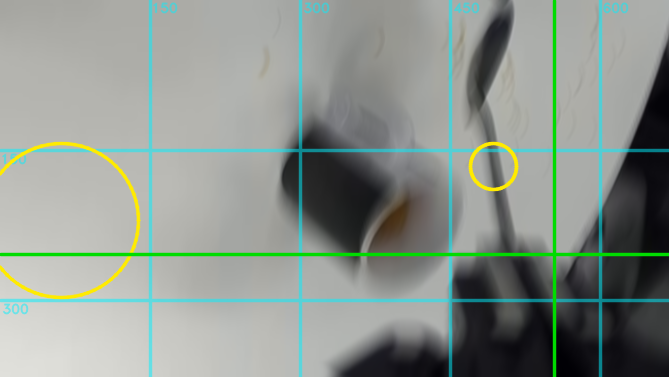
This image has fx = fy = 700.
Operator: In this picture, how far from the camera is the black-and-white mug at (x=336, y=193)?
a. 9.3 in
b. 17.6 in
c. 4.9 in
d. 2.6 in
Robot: b. 17.6 in
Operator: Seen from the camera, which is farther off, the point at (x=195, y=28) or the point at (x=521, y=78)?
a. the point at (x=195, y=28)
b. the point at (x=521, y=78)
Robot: b. the point at (x=521, y=78)
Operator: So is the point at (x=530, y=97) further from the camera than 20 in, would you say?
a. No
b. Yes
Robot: b. Yes
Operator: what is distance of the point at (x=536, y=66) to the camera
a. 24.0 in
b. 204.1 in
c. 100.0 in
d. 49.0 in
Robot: a. 24.0 in
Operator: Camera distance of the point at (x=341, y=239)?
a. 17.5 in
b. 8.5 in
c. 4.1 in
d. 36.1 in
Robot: a. 17.5 in
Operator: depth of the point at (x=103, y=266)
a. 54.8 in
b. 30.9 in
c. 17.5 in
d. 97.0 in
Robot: c. 17.5 in
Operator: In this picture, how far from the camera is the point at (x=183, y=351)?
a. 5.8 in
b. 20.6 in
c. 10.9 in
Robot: b. 20.6 in
